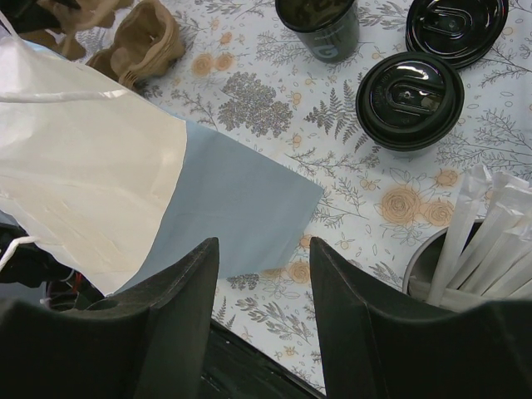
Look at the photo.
### How far away along the pointing direction is the black coffee cup at column 324, row 24 from the gripper fingertips in centimetres? A rough figure will do. Use a full sentence.
The axial distance from the jaws to the black coffee cup at column 324, row 24 is 27cm.

### How far away along the pointing direction is the black lid at column 459, row 31 from the gripper fingertips in centimetres? A rough figure will do. Use a full sentence.
The axial distance from the jaws to the black lid at column 459, row 31 is 27cm.

### side-to-side offset of the black lid at column 459, row 31 from fingertips
[centimetres] A rough figure will do. Use a full sentence.
To line the gripper up with the black lid at column 459, row 31, it needs to move 20cm right.

### Can you see if the black coffee cup at column 324, row 24 is left of the fingertips? Reply YES or NO.
NO

